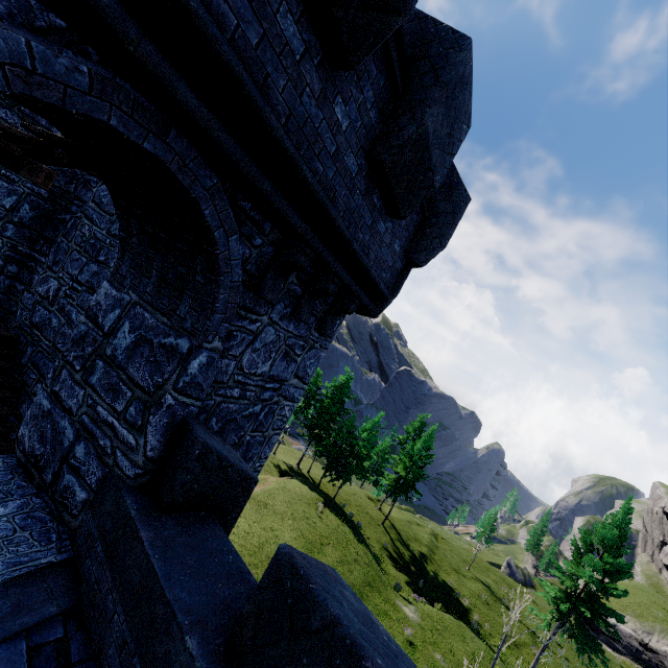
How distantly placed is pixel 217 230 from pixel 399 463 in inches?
1605

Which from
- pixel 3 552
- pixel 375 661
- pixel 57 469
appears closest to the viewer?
pixel 375 661

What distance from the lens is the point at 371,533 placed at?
36.0 meters

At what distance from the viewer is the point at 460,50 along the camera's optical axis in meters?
3.97

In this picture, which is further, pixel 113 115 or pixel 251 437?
pixel 251 437

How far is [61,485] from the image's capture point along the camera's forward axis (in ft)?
13.6

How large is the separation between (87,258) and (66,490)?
5787 mm

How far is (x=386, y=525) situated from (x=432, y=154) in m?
43.5

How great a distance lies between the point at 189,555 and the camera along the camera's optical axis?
3.30 m

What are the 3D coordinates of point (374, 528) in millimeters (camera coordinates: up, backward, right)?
(-21837, -37469, 4508)

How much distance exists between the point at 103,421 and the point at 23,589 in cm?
167

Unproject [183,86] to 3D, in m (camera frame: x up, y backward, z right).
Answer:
(1.66, -2.24, -1.01)

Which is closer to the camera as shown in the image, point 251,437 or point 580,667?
point 251,437

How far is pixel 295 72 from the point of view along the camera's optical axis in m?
2.81

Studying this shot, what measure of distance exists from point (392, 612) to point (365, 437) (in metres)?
15.2

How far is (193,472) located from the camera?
3.71 m

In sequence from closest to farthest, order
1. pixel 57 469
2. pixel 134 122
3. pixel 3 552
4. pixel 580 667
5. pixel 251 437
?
pixel 134 122 → pixel 3 552 → pixel 57 469 → pixel 251 437 → pixel 580 667

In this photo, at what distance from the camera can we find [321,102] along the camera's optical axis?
319cm

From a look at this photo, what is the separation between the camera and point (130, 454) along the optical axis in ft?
12.6

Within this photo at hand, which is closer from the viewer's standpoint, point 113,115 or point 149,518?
point 113,115

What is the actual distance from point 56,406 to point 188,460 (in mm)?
2362

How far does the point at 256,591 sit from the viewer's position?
2646 mm

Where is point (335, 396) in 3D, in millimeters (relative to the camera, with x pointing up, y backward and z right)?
(-7833, -42125, 197)
